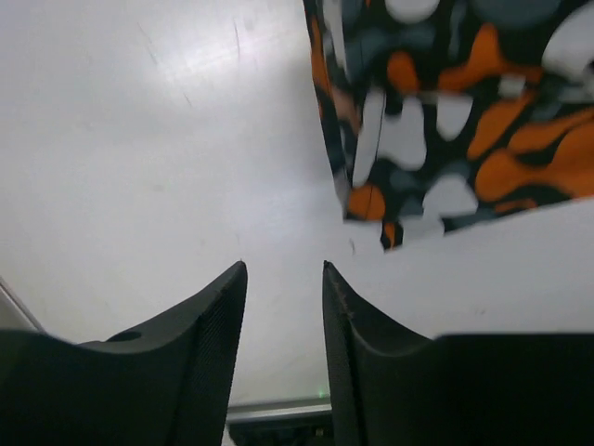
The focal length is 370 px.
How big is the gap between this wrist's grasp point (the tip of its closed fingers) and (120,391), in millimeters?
101

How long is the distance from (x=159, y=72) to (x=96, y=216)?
123 millimetres

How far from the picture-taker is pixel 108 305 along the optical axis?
0.32 m

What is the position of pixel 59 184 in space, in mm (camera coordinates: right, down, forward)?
(-173, -31, 263)

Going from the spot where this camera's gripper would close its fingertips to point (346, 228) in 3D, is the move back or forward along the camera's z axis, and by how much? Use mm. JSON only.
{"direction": "forward", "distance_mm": 113}

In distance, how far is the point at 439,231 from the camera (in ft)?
0.85

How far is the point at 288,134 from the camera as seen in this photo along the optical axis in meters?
0.23

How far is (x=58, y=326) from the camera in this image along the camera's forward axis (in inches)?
13.25

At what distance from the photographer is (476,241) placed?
0.852 ft

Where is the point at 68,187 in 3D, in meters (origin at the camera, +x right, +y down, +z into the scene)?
(-0.167, -0.029, 0.264)

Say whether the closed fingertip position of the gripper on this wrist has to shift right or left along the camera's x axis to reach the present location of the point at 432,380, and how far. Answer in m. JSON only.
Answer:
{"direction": "right", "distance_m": 0.020}

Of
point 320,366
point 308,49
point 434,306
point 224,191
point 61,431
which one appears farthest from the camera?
point 320,366

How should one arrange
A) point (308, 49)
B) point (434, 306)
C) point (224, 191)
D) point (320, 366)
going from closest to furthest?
point (308, 49) → point (224, 191) → point (434, 306) → point (320, 366)

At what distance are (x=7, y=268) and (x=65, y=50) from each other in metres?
0.20

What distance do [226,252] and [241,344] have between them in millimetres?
98

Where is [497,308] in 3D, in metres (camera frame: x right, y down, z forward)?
(0.160, 0.066, 0.288)

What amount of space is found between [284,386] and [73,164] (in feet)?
0.87

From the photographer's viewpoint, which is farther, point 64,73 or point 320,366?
point 320,366

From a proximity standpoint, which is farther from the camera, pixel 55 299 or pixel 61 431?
pixel 55 299

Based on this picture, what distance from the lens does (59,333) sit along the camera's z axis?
13.41 inches

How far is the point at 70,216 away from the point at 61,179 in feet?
0.10

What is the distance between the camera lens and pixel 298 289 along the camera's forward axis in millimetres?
293

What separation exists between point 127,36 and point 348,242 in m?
0.19

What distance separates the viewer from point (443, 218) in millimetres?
248

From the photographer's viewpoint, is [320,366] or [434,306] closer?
[434,306]

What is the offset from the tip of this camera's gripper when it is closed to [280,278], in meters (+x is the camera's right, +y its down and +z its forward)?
(-0.007, 0.024, 0.140)

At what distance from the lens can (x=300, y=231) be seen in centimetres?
26.7
